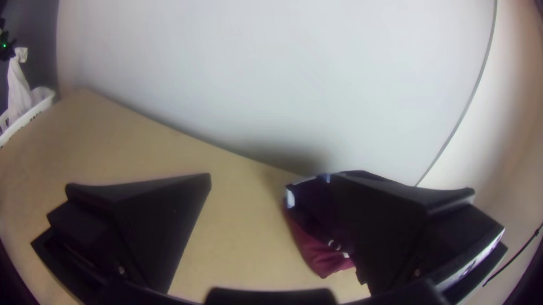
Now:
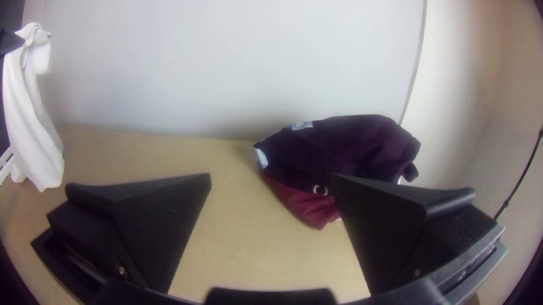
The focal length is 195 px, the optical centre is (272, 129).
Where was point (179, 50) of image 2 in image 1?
[228, 55]
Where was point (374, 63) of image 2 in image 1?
[416, 121]
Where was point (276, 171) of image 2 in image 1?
[300, 216]
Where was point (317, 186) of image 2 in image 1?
[332, 241]
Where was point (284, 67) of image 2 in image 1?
[332, 104]
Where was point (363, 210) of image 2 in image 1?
on the gripper
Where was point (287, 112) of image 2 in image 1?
[321, 146]
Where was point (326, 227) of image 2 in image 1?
[329, 277]
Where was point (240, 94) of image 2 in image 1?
[281, 117]
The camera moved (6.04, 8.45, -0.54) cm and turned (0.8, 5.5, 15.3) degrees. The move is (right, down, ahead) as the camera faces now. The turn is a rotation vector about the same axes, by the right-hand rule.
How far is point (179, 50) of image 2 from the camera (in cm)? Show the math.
In image 1: (228, 55)
Lens distortion: too large to triangulate
Estimated depth ~ 51.3 cm
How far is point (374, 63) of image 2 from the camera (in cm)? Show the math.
In image 1: (416, 121)
Lens distortion: too large to triangulate
Estimated depth ~ 57.0 cm
